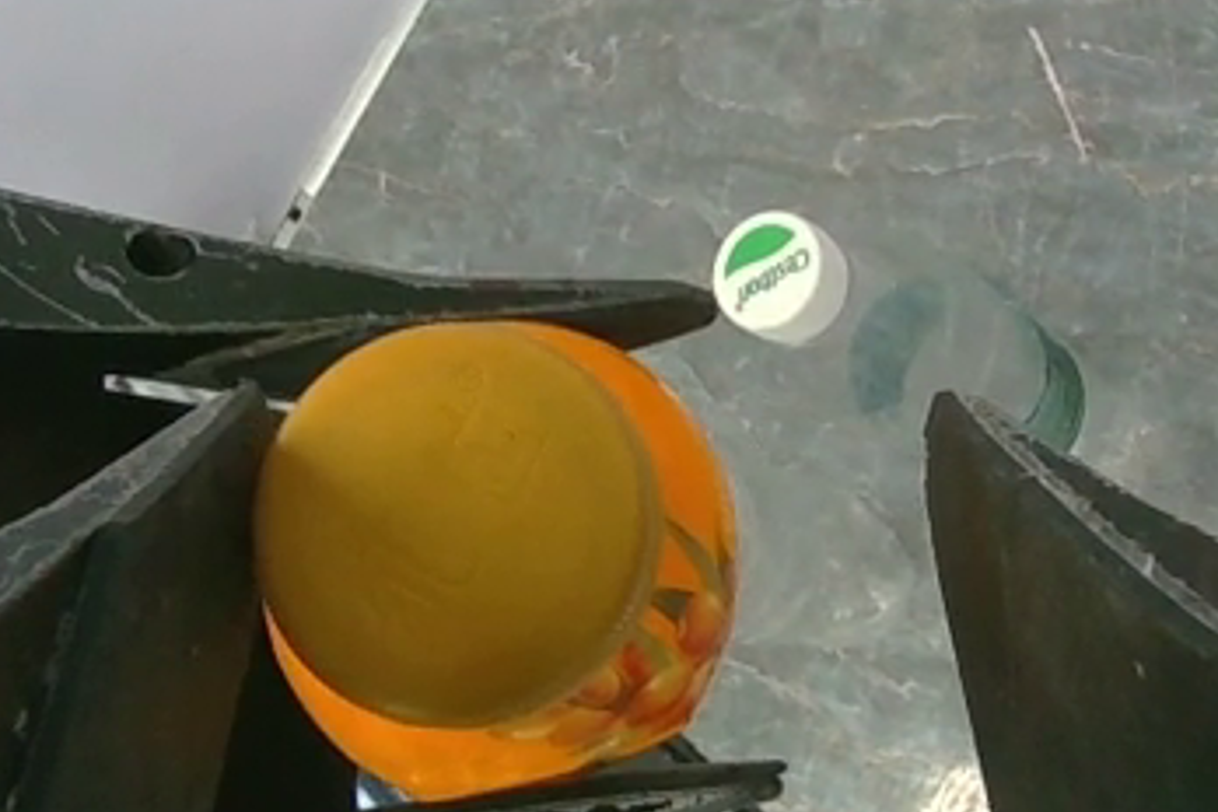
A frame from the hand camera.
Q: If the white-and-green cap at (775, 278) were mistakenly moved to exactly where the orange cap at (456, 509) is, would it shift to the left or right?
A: left
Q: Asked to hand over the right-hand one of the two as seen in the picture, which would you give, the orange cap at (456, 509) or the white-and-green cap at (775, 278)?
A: the white-and-green cap
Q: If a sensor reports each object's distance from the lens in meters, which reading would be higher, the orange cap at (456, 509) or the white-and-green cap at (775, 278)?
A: the white-and-green cap
